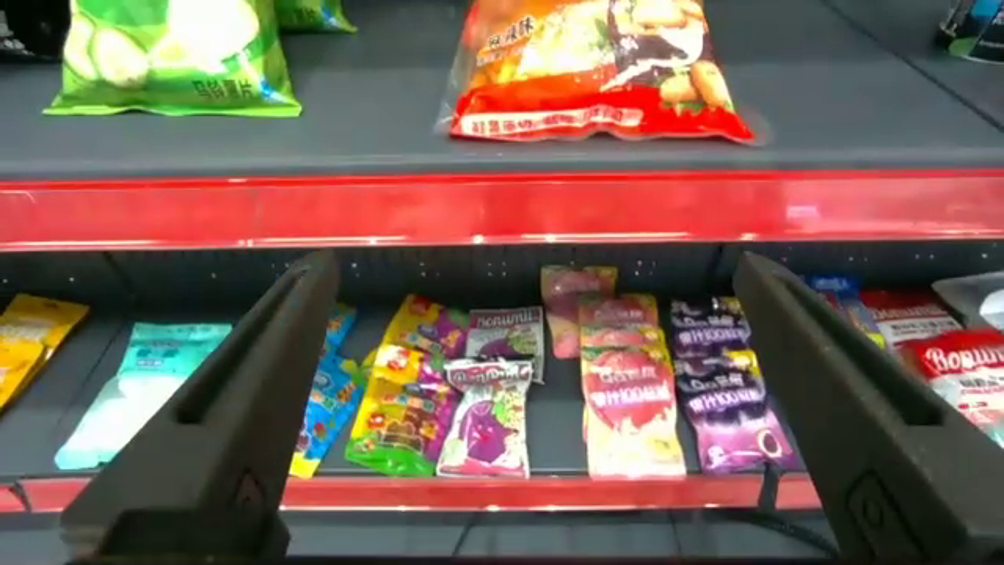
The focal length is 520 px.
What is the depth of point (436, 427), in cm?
61.6
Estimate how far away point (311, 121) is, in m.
0.329
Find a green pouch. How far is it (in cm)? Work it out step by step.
Location: (173, 57)
Opposite edges: (65, 55), (285, 59)
Size in pixels = √((285 - 65)² + (59 - 55)²) = 220 px
True size ≈ 13.4 cm
Depth = focal length × true size / size in pixels = 520 × 13.4 / 220 = 31.7 cm
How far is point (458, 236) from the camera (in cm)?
29.5
